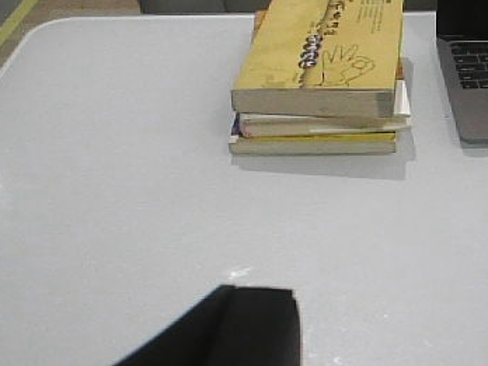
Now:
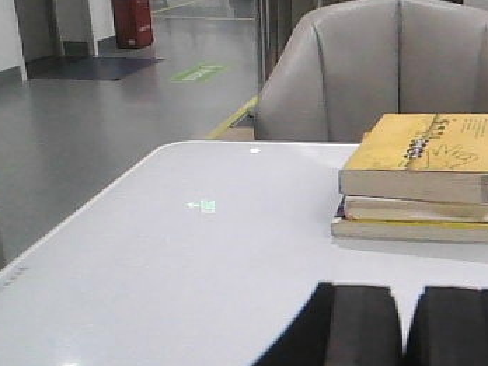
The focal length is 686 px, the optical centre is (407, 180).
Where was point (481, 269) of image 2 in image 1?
[381, 189]
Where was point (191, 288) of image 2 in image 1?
[92, 235]
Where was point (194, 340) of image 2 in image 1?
[103, 302]
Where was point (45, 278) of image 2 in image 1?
out of view
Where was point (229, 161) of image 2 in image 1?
[112, 48]
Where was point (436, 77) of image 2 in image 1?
out of view
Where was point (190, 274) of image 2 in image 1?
[88, 216]
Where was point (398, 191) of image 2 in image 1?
[295, 108]
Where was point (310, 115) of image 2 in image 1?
out of view
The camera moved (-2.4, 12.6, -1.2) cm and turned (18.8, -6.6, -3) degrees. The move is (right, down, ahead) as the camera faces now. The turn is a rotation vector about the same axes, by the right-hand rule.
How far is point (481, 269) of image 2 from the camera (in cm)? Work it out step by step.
Match in image 1: (381, 189)
Lens distortion: small
Without the rotation = (381, 189) rotated by (-18.8, 6.6, 3) degrees = (455, 425)
Shift in y = 425 - 269 = 156 px
Pixels from centre = 425 - 180 = 245 px
Depth = (focal length × move down - pixels from centre × move ahead) / shift = (686 × 12.6 - 245 × (-1.2)) / 156 = (8643.6 - (-294)) / 156 = 8937.6 / 156 = 57.3 cm
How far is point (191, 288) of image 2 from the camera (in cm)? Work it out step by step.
Match in image 1: (92, 235)
Lens distortion: small
Without the rotation = (92, 235) rotated by (-18.8, 6.6, 3) degrees = (155, 452)
Shift in y = 452 - 288 = 164 px
Pixels from centre = 452 - 180 = 272 px
Depth = (focal length × move down - pixels from centre × move ahead) / shift = (686 × 12.6 - 272 × (-1.2)) / 164 = (8643.6 - (-326.4)) / 164 = 8970 / 164 = 54.7 cm
